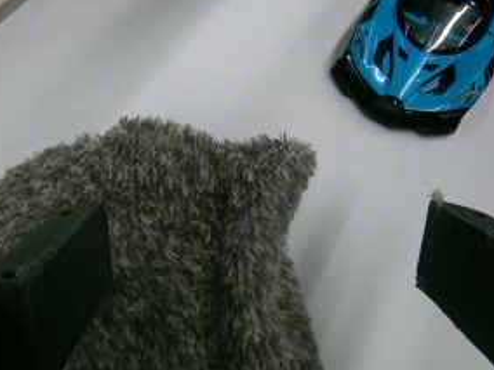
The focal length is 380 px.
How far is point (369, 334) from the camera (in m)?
0.147
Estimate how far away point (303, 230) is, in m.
0.163
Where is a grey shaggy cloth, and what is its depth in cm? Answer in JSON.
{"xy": [199, 336], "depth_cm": 11.8}
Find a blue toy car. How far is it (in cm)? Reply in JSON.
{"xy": [414, 68], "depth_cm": 17.5}
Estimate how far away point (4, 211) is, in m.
0.116
